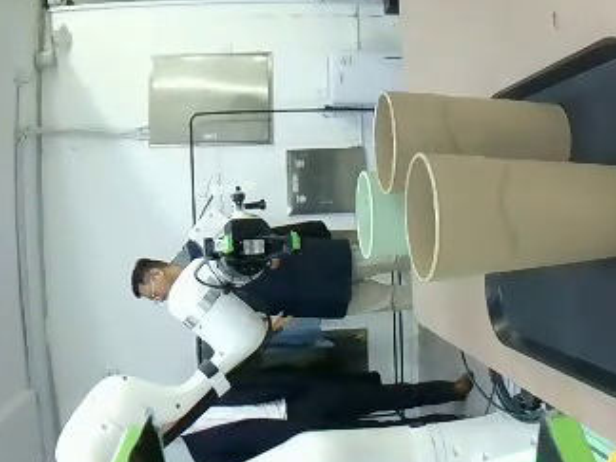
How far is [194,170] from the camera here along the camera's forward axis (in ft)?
13.990

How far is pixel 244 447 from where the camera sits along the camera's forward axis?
319.5 cm

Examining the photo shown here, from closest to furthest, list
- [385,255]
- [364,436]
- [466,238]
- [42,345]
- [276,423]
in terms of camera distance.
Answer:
[466,238] < [385,255] < [364,436] < [276,423] < [42,345]

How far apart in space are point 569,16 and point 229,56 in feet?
12.873

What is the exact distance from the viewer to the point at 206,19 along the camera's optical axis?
428.3cm

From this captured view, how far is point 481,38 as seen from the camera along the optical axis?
2.502ft

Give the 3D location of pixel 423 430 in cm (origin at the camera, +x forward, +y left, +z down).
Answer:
(95.4, -16.4, 28.8)

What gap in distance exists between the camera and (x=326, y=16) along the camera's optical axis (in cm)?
431.6

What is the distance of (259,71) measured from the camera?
4283mm

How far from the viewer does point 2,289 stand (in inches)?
142.76

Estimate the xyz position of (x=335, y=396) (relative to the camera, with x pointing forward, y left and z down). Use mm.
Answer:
(3247, -129, 795)

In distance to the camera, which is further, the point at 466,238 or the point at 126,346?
the point at 126,346

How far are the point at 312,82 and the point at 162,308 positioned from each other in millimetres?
1713

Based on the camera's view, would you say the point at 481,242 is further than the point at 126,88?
No

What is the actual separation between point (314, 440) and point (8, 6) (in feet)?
12.109

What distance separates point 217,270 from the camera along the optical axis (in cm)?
104.3

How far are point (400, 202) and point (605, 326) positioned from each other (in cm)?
21.8

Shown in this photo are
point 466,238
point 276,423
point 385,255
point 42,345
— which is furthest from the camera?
point 42,345

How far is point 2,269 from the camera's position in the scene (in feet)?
12.052

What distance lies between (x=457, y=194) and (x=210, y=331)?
0.768m

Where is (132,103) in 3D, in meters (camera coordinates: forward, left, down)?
(4.259, 1.126, -0.812)

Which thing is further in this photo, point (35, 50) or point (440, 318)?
point (35, 50)

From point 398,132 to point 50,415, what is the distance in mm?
4186
